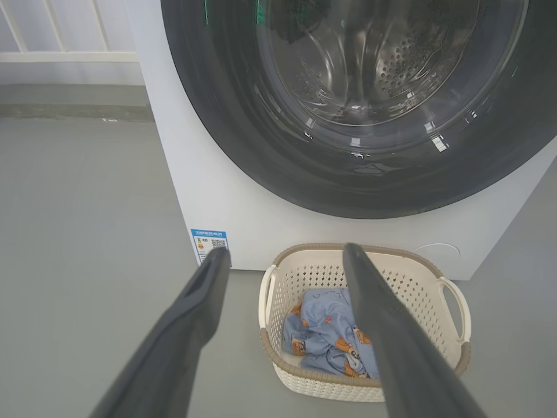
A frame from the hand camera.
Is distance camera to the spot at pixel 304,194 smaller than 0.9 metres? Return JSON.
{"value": true}
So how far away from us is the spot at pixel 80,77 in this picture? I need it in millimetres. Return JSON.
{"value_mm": 1211}
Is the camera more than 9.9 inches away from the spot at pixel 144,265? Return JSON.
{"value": true}
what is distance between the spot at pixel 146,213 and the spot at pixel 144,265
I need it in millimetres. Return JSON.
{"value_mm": 169}
